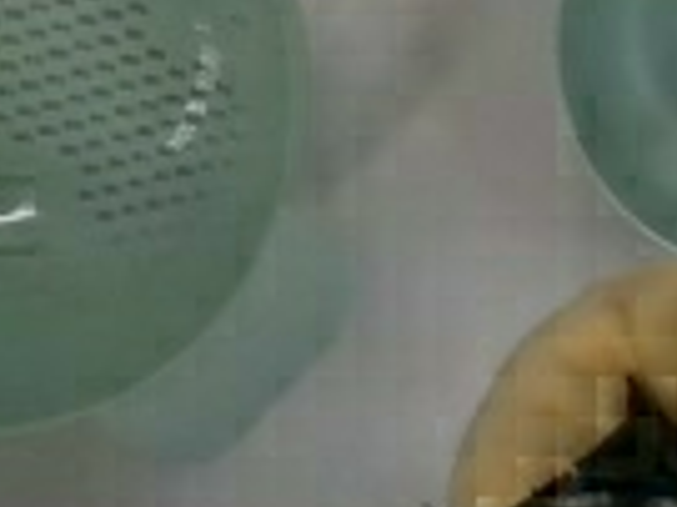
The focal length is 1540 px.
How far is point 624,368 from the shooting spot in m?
0.175

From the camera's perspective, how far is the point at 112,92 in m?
0.425

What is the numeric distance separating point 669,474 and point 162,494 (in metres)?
0.305

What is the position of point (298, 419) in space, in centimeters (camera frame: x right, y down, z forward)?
(-1.1, 4.6, 43.3)

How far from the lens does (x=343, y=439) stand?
431 millimetres

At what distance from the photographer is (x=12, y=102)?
0.427 meters

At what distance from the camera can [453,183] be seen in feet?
1.420

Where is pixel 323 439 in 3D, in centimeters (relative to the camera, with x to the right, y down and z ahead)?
(-0.4, 5.1, 43.2)

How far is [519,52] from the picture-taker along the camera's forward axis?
1.418 ft

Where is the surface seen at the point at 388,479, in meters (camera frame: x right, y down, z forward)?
(0.014, 0.062, 0.429)

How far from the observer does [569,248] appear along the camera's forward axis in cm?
42.8

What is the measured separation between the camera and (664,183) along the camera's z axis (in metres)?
0.416

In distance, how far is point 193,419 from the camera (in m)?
0.436
